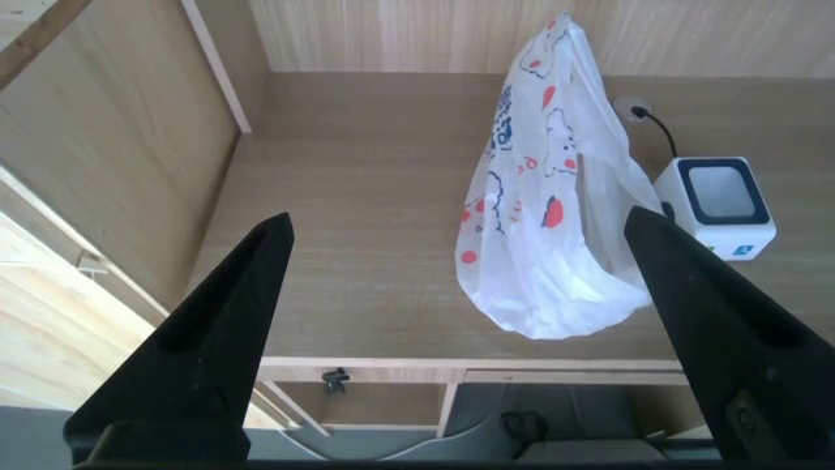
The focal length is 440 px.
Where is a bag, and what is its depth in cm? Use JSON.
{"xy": [555, 196], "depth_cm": 38.8}
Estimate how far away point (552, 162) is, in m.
0.405
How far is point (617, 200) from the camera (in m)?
0.531
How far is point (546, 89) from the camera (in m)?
0.458
